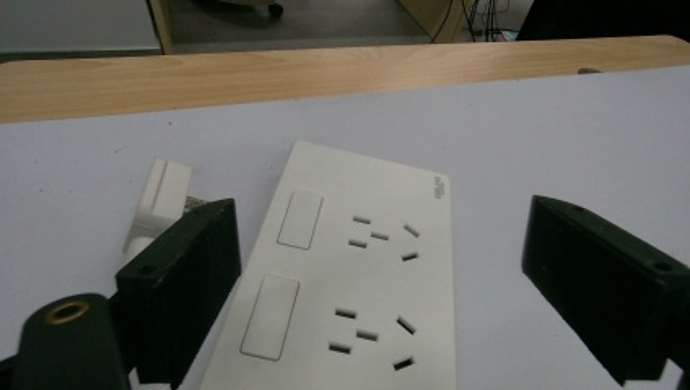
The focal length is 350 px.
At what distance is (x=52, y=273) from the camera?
147 millimetres

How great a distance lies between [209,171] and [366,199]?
90 millimetres

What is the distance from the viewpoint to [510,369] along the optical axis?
154mm

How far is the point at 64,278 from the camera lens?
147mm

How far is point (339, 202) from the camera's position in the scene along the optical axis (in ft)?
0.541

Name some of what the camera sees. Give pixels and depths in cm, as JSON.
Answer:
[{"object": "white plug", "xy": [163, 195], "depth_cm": 14.1}, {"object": "power strip", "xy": [358, 275], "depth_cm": 14.3}]

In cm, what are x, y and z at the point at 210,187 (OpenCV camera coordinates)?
(-7.2, -0.4, 18.8)

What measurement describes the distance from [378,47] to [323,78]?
0.084 metres

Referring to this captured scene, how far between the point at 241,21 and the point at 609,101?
1.458 meters

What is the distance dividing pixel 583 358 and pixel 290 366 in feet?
0.452

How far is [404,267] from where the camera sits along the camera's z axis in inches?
5.85

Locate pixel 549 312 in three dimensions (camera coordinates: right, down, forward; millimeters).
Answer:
(102, 59, 175)

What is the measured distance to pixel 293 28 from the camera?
1.478m

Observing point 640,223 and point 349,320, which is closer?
point 349,320

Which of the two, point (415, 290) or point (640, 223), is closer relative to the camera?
point (415, 290)

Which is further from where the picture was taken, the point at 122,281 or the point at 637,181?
the point at 637,181

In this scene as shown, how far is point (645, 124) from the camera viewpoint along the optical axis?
29.9cm

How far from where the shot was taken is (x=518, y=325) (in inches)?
6.61
